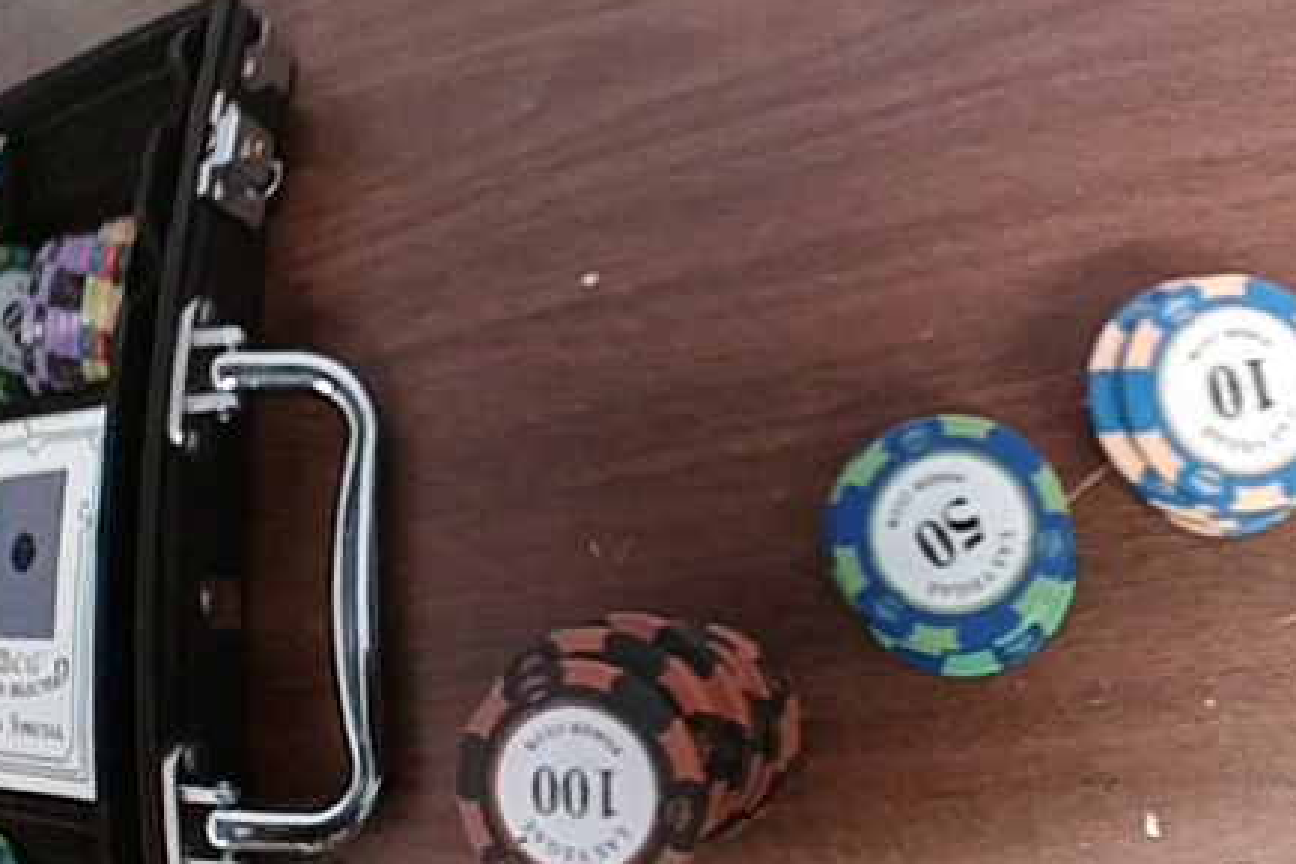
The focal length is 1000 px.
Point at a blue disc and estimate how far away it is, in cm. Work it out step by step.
Position in the image: (951, 525)
Edges: (829, 537), (1074, 537)
Span in pixels = 1074 - 829 = 245 px
Actual span: about 4.1 cm
Distance = focal length * actual span / span in pixels = 1000 * 4.1 / 245 = 16.7 cm
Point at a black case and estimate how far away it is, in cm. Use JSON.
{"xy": [108, 114], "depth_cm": 23.1}
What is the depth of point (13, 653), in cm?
18.3
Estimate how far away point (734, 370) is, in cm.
19.4
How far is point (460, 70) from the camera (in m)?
0.23
